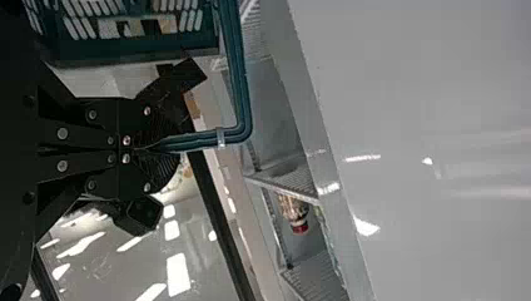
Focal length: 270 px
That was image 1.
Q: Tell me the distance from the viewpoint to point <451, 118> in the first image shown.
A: 10.3 inches
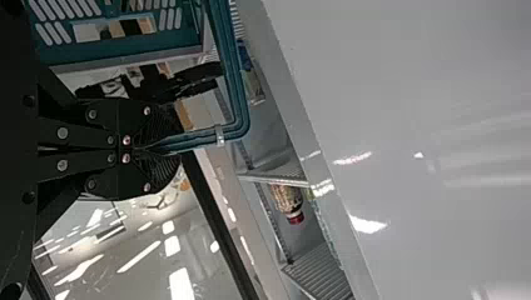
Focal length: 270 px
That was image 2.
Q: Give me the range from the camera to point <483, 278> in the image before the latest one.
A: 11.0 inches
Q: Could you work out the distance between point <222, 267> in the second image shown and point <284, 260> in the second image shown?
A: 6.6 inches
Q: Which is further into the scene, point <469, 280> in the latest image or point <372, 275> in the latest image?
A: Point <469, 280> in the latest image
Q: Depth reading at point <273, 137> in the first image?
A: 29.0 inches
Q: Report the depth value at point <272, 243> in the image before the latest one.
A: 26.7 inches
